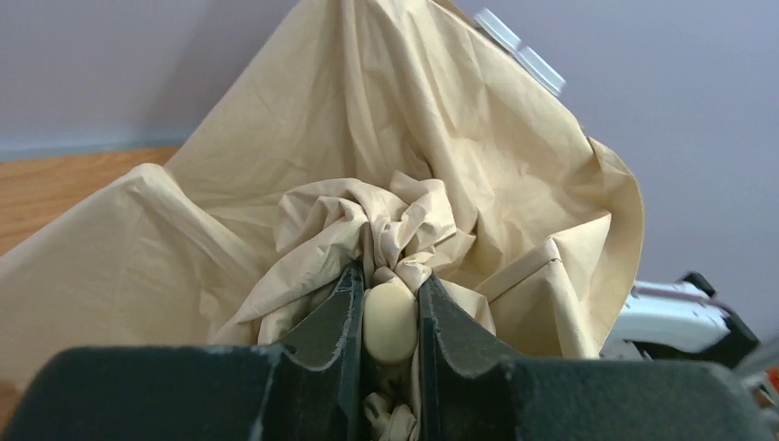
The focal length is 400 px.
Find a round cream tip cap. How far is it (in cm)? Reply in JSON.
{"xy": [390, 302], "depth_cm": 12.4}
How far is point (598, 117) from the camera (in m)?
0.70
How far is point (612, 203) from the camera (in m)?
0.21
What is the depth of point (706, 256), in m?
0.69
